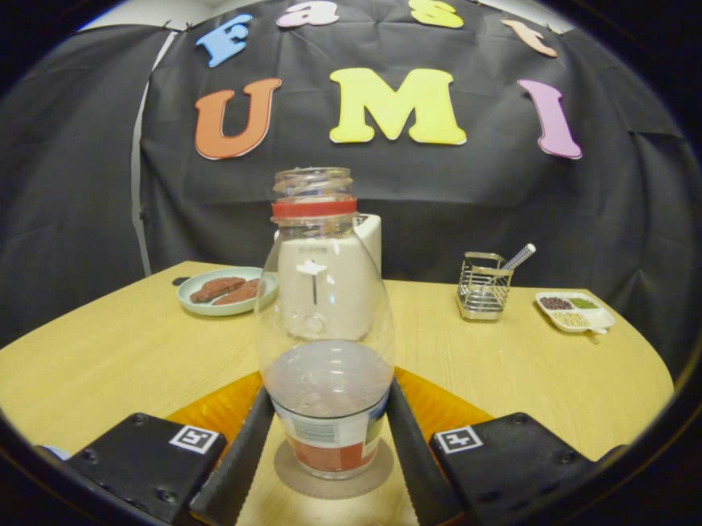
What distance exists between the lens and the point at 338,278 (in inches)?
3.63

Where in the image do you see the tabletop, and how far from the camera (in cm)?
(128, 348), 28.2 cm

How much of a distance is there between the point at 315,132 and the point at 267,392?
677mm

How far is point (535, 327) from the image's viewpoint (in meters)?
0.333

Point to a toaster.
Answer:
[370, 240]

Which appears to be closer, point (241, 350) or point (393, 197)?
point (241, 350)

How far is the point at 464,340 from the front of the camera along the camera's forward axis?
32.7 cm

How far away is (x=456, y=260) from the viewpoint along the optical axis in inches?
23.66

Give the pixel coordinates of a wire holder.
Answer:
(482, 285)

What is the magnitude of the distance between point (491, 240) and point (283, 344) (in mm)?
608

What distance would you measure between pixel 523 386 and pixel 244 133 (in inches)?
35.28

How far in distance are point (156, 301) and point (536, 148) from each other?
97.7cm

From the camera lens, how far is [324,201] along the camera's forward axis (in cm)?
8.8

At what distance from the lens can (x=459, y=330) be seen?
1.154ft

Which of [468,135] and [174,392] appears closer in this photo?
[174,392]

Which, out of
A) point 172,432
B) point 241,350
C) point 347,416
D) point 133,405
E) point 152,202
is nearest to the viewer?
point 172,432

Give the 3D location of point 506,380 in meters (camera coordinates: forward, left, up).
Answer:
(0.240, -0.185, -0.153)

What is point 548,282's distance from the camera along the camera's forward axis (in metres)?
0.559

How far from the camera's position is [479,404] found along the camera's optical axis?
213 mm

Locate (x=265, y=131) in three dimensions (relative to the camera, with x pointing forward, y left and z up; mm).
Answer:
(634, 232, 431)

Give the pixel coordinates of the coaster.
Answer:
[334,488]

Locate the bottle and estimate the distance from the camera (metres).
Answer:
(326, 348), 0.092 metres

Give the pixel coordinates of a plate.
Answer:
(192,299)
